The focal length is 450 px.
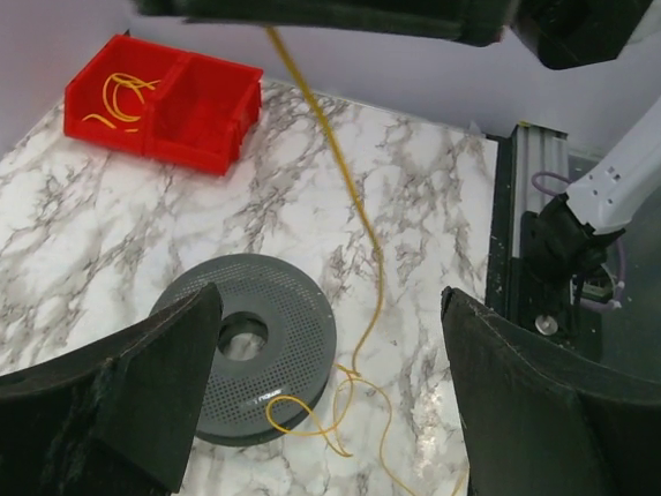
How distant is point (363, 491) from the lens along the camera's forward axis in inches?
18.41

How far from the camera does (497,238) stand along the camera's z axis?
66.2cm

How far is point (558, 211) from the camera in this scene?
1.737ft

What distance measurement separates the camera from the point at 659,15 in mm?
228

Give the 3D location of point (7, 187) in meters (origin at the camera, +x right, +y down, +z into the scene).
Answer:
(-0.442, -0.083, 0.631)

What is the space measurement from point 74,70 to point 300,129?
389mm

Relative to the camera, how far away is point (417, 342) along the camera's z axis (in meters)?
0.563

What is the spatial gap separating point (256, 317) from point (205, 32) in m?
0.589

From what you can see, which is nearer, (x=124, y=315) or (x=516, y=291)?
(x=124, y=315)

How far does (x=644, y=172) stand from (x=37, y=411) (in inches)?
20.41

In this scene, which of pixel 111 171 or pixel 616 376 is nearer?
pixel 616 376

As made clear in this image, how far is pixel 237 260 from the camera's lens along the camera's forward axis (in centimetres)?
52.6

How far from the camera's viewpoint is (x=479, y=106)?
31.25 inches

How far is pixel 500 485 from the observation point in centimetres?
9.5

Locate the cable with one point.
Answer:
(347, 182)

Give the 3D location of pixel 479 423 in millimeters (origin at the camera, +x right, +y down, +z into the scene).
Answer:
(37, 43, 110)

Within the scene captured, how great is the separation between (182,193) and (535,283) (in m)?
0.512

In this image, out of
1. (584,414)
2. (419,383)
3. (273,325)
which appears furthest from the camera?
(419,383)
